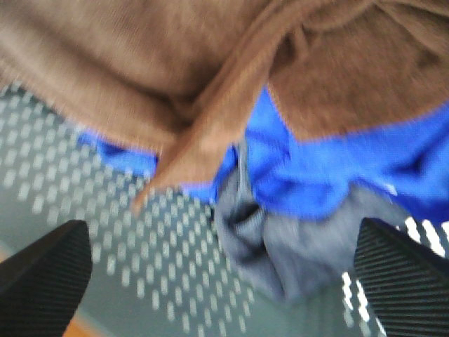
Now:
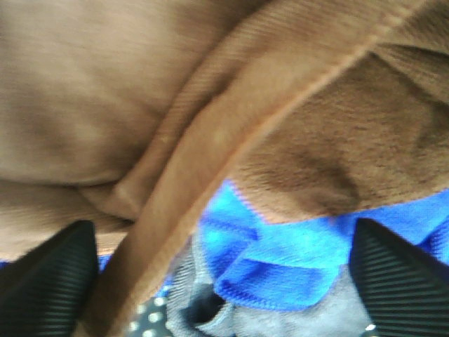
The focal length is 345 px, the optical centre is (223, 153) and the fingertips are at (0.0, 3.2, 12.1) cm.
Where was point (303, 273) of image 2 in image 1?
[320, 187]
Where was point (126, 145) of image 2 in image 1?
[209, 64]
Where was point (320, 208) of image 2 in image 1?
[337, 126]
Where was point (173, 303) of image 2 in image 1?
[219, 207]
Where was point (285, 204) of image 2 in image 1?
[310, 121]
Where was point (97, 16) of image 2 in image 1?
out of view
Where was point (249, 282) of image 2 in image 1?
[278, 193]
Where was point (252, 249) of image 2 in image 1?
[283, 163]
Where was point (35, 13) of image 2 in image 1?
out of view
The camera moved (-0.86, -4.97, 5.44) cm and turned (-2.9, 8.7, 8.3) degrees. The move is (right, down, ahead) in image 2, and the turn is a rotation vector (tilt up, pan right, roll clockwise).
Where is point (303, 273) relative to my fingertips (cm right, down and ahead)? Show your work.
Match in image 1: (320, 187)
Lens distortion: small
Corrected for the turn = (320, 187) rotated by (2.9, -8.7, -8.3) degrees = (268, 159)
Shift in y = 159 - 273 = -114 px
Pixels from centre = 159 - 153 = 6 px
Depth = (focal length * move down - pixels from centre * move ahead) / shift = (345 * (-4.97) - 6 * 5.44) / (-114) = (-1714.65 - 32.64) / (-114) = -1747.29 / (-114) = 15.3 cm
Right of the camera = (x - centre x) * depth / focal length = (303 - 223) * 15.3 / 345 = 3.5 cm
Down from the camera = (y - centre y) * depth / focal length = (273 - 153) * 15.3 / 345 = 5.3 cm
Offset = (right, down, depth) - fingertips = (3.5, 5.3, 15.3) - (0.0, 3.2, 12.1) = (3.5, 2.1, 3.2) cm
If I closed now, would that point be between the fingertips? no
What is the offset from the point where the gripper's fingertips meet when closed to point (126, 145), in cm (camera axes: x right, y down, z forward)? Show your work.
Match in image 1: (209, 64)
Lens distortion: small
Corrected for the turn = (209, 64) rotated by (2.9, -8.7, -8.3) degrees = (141, 50)
Shift in y = 50 - 145 = -95 px
Pixels from centre = 50 - 153 = -103 px
Depth = (focal length * move down - pixels from centre * move ahead) / shift = (345 * (-4.97) - (-103) * 5.44) / (-95) = (-1714.65 - (-560.32)) / (-95) = -1154.33 / (-95) = 12.2 cm
Right of the camera = (x - centre x) * depth / focal length = (126 - 223) * 12.2 / 345 = -3.4 cm
Down from the camera = (y - centre y) * depth / focal length = (145 - 153) * 12.2 / 345 = -0.3 cm
Offset = (right, down, depth) - fingertips = (-3.4, -0.3, 12.2) - (0.0, 3.2, 12.1) = (-3.4, -3.5, 0.1) cm
If I closed now, would that point be between the fingertips? no
